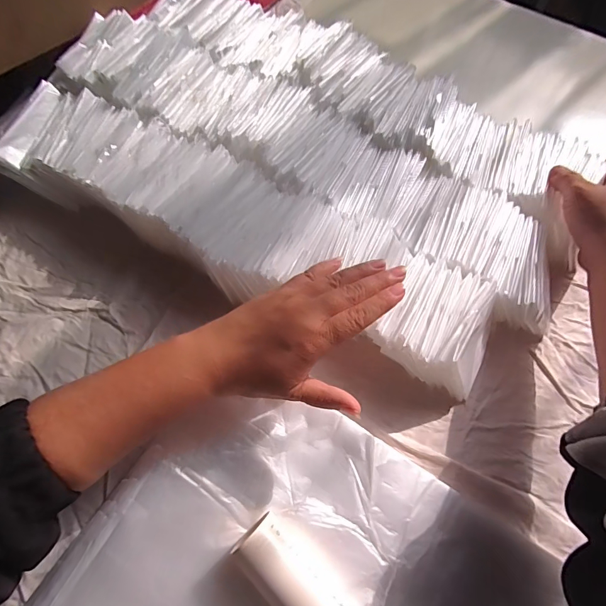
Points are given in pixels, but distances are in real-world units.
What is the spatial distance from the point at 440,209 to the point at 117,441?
33.1cm

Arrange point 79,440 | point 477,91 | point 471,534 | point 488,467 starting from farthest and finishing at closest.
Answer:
point 477,91 > point 488,467 > point 471,534 > point 79,440

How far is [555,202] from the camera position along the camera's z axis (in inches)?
15.21

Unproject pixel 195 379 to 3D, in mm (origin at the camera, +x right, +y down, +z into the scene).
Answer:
(-71, 51, 240)

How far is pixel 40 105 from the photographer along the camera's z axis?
35.7 centimetres

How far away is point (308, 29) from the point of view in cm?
41.9

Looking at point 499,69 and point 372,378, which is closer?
point 372,378

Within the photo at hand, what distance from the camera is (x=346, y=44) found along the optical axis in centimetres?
41.0

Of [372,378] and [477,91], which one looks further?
[477,91]

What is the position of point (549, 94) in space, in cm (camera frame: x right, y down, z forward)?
(30.7, -25.8, 51.8)

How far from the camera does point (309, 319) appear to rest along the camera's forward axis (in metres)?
0.255

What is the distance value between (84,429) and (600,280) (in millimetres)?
394

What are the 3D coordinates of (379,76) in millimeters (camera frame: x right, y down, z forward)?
(73, -220, 396)

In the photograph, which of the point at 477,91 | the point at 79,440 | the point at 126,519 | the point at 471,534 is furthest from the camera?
the point at 477,91

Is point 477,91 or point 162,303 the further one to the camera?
point 477,91

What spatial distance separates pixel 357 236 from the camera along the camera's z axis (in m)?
0.343

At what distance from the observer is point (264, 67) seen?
39.5 centimetres

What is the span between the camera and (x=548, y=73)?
1.724ft

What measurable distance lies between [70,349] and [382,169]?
33.1 cm

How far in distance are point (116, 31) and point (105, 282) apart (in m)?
0.245

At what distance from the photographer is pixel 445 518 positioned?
292mm

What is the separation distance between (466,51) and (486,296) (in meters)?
0.384

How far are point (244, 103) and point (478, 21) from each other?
0.380 metres
